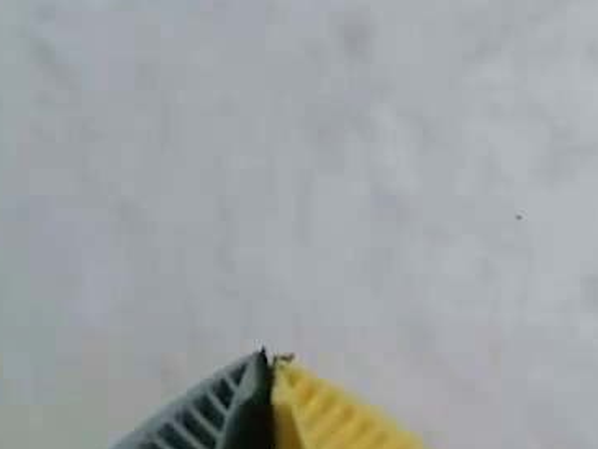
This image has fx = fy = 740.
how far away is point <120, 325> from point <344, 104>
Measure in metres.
0.071 m
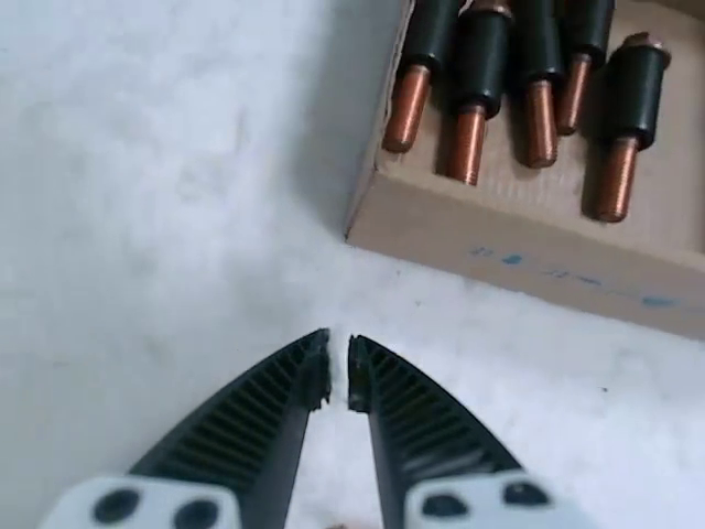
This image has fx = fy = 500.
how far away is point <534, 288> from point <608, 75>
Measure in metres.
0.104 m
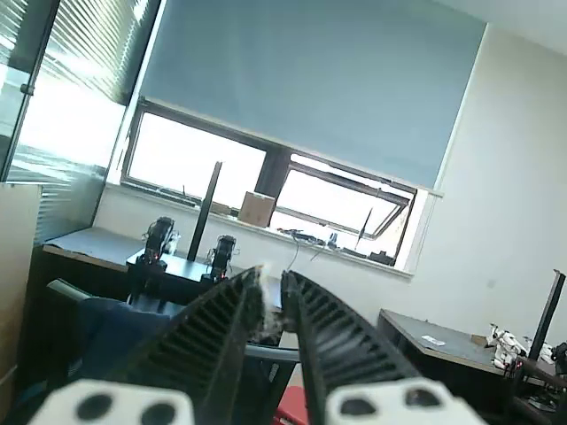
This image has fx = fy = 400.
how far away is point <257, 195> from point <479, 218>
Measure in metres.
1.259 m
